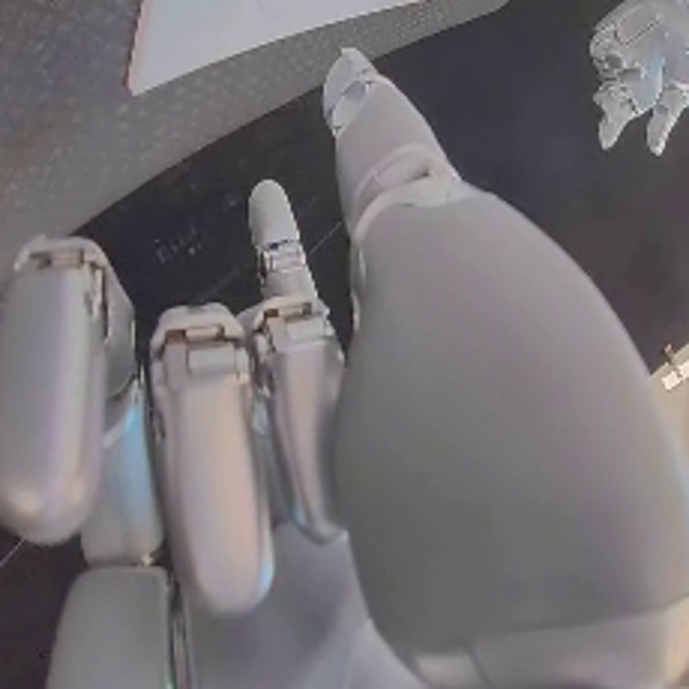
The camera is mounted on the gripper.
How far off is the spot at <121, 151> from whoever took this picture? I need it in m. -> 0.201 m
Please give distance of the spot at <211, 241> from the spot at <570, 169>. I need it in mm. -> 921 mm
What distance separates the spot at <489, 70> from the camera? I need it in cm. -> 90.7 cm
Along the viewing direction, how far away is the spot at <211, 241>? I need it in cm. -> 77.2 cm
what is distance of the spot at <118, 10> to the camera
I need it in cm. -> 11.8 cm
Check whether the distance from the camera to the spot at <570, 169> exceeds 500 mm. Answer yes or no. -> yes
